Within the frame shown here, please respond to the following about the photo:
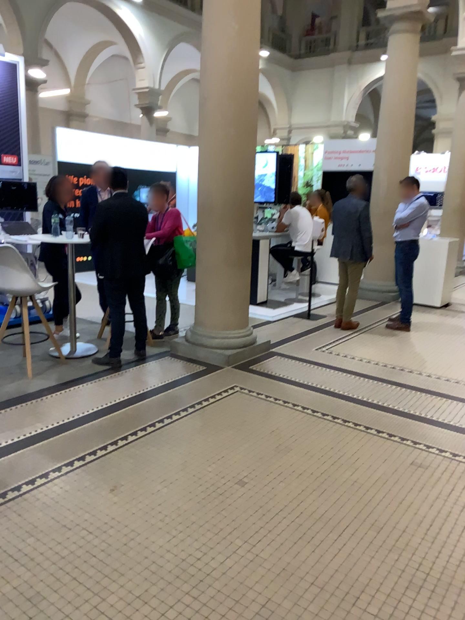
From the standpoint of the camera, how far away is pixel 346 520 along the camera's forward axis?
246 centimetres

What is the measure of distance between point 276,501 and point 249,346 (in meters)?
2.40

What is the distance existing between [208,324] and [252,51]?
243 cm

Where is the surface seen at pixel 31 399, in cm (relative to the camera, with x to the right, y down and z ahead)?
(-147, 67, 374)

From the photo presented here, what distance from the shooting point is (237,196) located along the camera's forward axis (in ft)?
15.0

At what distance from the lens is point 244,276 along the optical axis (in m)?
4.81

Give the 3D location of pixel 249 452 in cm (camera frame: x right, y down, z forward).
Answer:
(10, 87, 307)

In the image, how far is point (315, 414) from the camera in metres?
3.68

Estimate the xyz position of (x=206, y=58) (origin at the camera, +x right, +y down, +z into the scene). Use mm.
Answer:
(-237, -2140, 4387)

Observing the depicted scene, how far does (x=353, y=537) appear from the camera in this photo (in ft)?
7.70

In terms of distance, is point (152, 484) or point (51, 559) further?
point (152, 484)

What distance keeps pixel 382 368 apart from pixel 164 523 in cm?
289

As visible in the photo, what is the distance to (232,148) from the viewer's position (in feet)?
14.6

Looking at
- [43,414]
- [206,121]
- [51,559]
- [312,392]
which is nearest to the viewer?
[51,559]

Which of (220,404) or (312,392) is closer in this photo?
(220,404)

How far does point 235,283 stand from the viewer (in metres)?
4.76

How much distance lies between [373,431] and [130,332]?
2311 mm

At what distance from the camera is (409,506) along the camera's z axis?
2.60 metres

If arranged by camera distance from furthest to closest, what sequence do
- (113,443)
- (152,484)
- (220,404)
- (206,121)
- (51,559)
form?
(206,121) > (220,404) > (113,443) > (152,484) > (51,559)

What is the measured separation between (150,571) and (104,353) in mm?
2835

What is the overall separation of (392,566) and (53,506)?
1.59 metres

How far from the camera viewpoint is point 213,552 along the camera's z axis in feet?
7.25

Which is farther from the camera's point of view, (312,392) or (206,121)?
(206,121)
